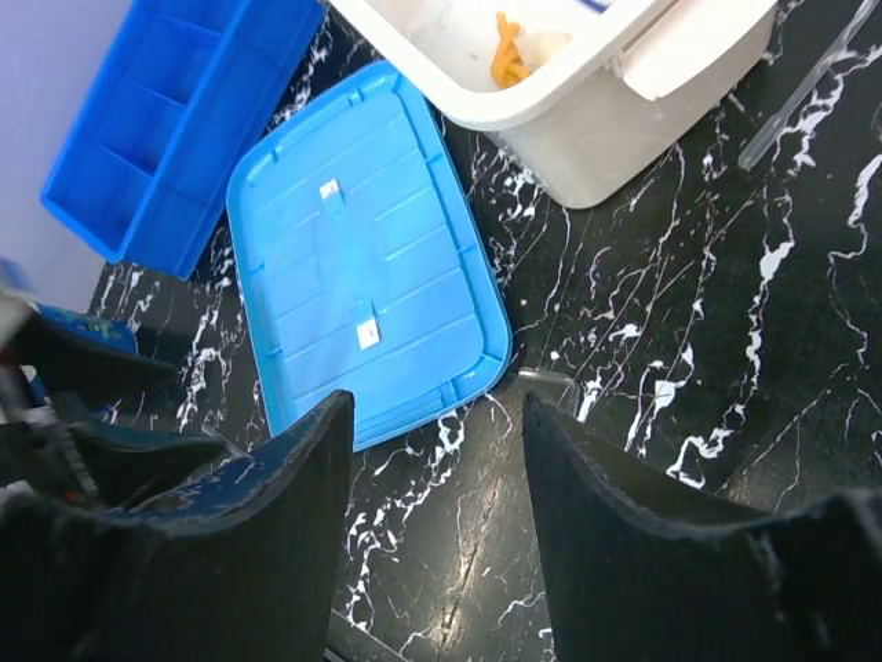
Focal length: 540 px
[request] Would the test x > width / 2 evaluate to true for the white tub at (648,65)?
Options: no | yes
[reply] yes
[request] In a top-bottom mirrored copy of this photo, which side shows the white tub at (648,65), left or right?
Options: left | right
[reply] right
